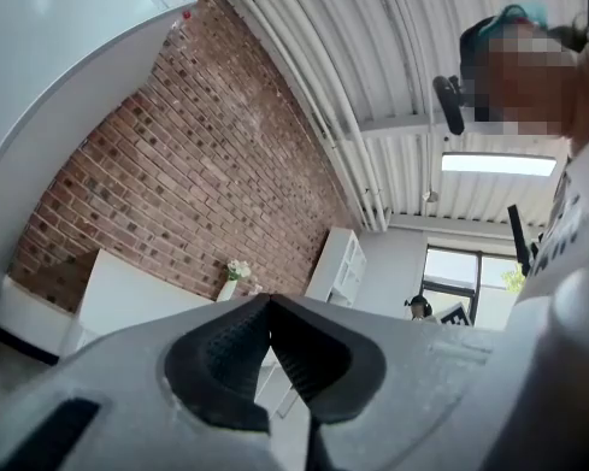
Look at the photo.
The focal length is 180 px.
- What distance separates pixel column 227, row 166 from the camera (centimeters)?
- 104.5cm.
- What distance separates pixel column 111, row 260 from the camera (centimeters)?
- 58.0cm.
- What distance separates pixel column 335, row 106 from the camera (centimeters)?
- 160.2cm.
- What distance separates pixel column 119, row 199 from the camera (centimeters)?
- 61.5cm.
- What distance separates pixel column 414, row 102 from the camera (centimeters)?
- 135.5cm.
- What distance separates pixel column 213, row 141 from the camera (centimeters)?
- 93.0cm.
